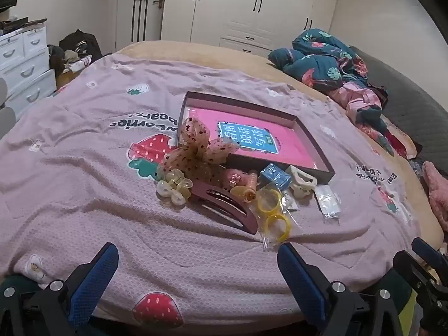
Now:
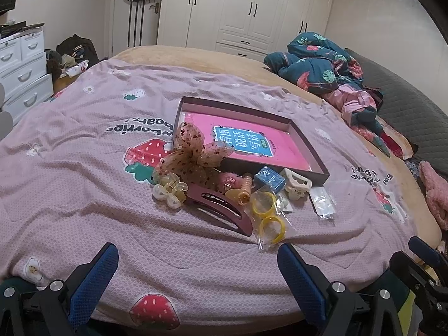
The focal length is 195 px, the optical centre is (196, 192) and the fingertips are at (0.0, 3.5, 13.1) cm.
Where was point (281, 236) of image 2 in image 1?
[286, 235]
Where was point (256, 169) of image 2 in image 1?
[261, 166]
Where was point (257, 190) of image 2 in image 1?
[262, 187]
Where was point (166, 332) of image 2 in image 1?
[169, 330]
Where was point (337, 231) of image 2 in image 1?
[342, 230]
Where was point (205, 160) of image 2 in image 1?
[210, 156]
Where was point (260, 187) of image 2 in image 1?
[265, 185]
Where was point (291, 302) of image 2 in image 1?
[294, 302]
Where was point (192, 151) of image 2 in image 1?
[197, 147]
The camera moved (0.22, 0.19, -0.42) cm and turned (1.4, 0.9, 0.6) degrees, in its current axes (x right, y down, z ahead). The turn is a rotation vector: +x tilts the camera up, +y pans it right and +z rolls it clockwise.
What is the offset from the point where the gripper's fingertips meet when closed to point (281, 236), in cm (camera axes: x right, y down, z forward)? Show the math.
Match in image 1: (286, 235)
Lens distortion: too large to triangulate
Depth by eye ≈ 23.3 cm
Right of the camera ≈ 11.1 cm
Down from the camera ≈ 5.8 cm
From the fingertips = (right, down, depth) - fingertips = (11.1, 5.8, 23.3) - (0.0, 3.5, 13.1) = (11.1, 2.3, 10.2) cm
Between the fingers? no
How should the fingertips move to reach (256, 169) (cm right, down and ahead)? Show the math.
Match in image 1: (261, 166)
Lens distortion: small
Corrected for the turn = (261, 166) rotated by (-1.4, -0.9, -0.6) degrees = (257, 170)
Parallax in x = 257 - 256 = 1 px, too small to triangulate
Depth by eye ≈ 30.2 cm
Right of the camera ≈ 9.6 cm
Down from the camera ≈ -3.6 cm
From the fingertips = (right, down, depth) - fingertips = (9.6, -3.6, 30.2) - (0.0, 3.5, 13.1) = (9.6, -7.1, 17.1) cm
Between the fingers? no
